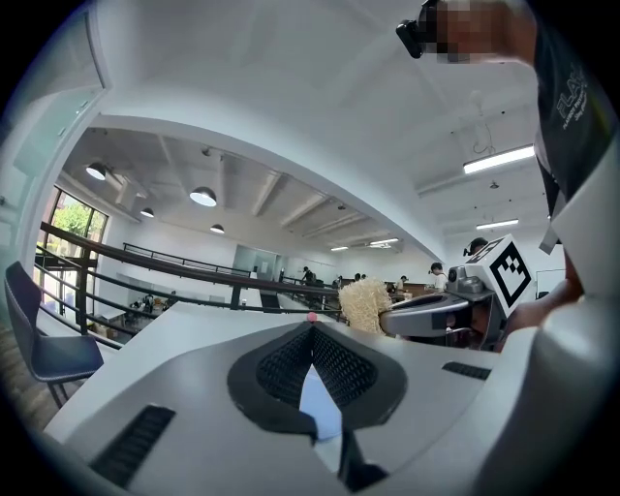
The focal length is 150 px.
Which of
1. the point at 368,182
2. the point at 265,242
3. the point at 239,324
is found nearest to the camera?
the point at 239,324

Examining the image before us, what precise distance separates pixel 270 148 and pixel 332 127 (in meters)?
1.247

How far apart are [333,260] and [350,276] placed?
3.503ft

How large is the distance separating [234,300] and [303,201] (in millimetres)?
4691

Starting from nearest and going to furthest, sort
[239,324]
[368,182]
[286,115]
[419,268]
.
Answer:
[239,324] < [286,115] < [368,182] < [419,268]

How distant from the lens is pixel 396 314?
5.53 inches

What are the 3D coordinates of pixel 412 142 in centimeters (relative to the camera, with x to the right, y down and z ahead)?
(196.7, -205.6, 209.6)

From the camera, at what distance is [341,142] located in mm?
1854

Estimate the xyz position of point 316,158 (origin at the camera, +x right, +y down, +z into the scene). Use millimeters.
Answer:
(73, -1072, 1552)

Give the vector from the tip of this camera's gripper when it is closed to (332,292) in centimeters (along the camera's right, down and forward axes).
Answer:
(23.5, 40.6, 140.5)

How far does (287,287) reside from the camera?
1260 mm

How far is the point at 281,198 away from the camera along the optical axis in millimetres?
5103

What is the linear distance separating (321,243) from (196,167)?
562.5 cm

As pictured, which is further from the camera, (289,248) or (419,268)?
(289,248)

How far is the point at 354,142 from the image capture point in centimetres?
202.2

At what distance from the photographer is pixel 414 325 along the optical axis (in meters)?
0.124

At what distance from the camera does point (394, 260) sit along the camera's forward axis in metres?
5.604

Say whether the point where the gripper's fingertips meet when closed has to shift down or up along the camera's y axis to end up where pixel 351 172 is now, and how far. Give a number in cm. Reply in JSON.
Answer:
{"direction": "up", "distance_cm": 111.3}

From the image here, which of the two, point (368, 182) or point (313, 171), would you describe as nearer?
point (313, 171)

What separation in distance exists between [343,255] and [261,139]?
20.586 ft

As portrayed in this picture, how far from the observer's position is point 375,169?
2.219 meters

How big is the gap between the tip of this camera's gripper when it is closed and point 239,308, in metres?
1.137

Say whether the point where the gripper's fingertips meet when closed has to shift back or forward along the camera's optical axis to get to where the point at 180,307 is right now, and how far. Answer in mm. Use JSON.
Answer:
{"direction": "forward", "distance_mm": 547}

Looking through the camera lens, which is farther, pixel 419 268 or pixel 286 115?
pixel 419 268

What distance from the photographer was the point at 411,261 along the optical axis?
5.192m

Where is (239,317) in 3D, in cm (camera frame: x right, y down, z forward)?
(-44.3, 43.0, 82.0)

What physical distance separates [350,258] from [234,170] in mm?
5797
